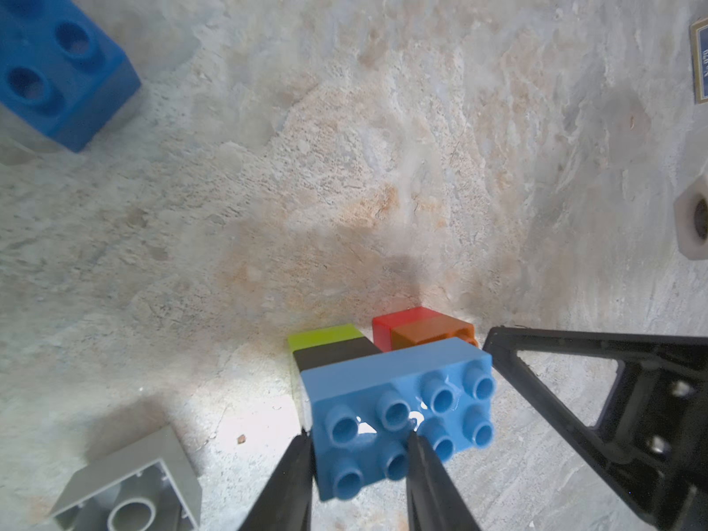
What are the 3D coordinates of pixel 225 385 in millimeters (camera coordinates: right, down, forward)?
(-52, 46, 120)

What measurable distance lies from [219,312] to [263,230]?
0.034 metres

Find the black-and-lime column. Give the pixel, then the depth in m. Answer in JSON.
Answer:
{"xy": [332, 350], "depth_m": 0.111}

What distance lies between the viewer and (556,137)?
18.2 centimetres

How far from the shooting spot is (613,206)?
8.41 inches

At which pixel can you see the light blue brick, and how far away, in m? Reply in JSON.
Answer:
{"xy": [396, 377], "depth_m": 0.083}

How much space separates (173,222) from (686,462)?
20.6 centimetres

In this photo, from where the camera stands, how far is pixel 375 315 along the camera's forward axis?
144 millimetres

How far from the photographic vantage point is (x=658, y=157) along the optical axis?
22.9 cm

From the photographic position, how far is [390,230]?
14.3cm

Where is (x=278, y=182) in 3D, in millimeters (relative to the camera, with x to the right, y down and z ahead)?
(-30, -30, 121)

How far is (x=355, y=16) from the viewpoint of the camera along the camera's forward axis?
0.417 ft

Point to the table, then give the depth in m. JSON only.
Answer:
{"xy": [363, 161], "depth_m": 0.134}

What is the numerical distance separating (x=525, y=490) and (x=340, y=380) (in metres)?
0.219

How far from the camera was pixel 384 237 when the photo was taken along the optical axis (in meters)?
0.142

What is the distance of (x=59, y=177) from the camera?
0.096 meters

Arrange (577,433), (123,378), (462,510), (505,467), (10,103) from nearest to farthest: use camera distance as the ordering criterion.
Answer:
(462,510) < (10,103) < (123,378) < (577,433) < (505,467)

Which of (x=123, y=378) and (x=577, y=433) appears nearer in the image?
(x=123, y=378)

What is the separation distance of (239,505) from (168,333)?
0.078 m

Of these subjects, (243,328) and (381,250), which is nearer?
(243,328)
